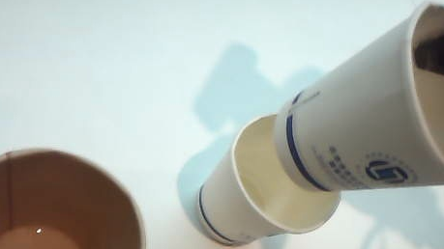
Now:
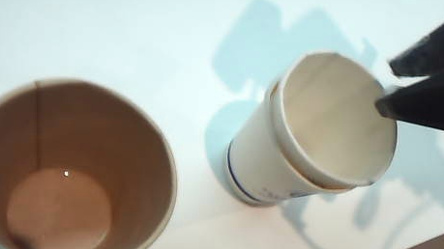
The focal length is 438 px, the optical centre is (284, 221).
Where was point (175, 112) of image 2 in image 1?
[147, 165]
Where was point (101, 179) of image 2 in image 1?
[73, 234]
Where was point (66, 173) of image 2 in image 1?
[38, 230]
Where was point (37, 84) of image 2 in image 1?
[8, 155]
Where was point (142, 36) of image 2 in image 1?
[114, 94]
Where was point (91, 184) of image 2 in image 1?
[64, 240]
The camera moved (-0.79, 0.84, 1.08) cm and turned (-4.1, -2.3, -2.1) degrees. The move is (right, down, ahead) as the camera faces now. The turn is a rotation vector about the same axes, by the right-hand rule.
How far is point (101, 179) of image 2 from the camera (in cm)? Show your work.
Same point in image 1: (73, 234)
Lens distortion: small
Without the rotation = (73, 234) rotated by (4.1, 2.3, 2.1) degrees = (94, 195)
Disparity in y = 195 - 179 = 16 px
Pixels from centre = 195 - 221 = -26 px
Depth = (focal length * move down - pixels from centre * move ahead) / disparity = (438 * 0.84 - (-26) * 1.08) / 16 = (367.92 - (-28.08)) / 16 = 396 / 16 = 24.8 cm
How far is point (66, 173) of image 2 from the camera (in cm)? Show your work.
Same point in image 1: (38, 230)
Lens distortion: small
Without the rotation = (38, 230) rotated by (4.1, 2.3, 2.1) degrees = (61, 190)
Disparity in y = 190 - 173 = 17 px
Pixels from centre = 190 - 221 = -31 px
Depth = (focal length * move down - pixels from centre * move ahead) / disparity = (438 * 0.84 - (-31) * 1.08) / 17 = (367.92 - (-33.48)) / 17 = 401.4 / 17 = 23.6 cm
